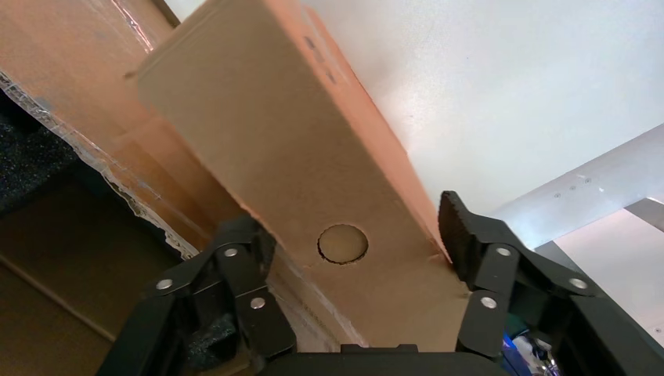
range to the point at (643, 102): 373 millimeters
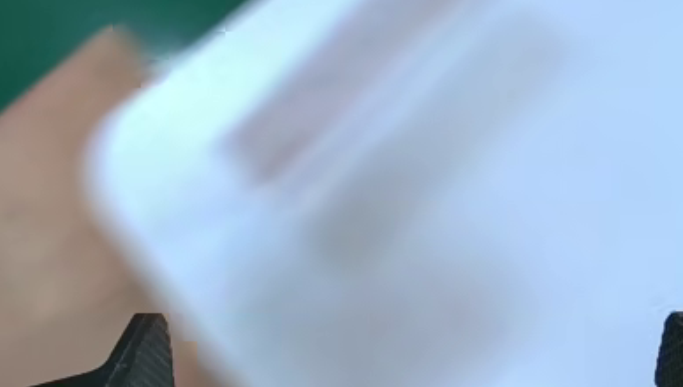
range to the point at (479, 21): 440 millimeters
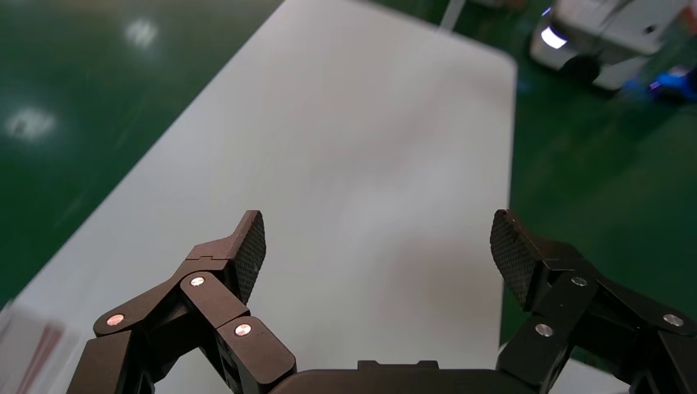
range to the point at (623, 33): 1857 millimeters
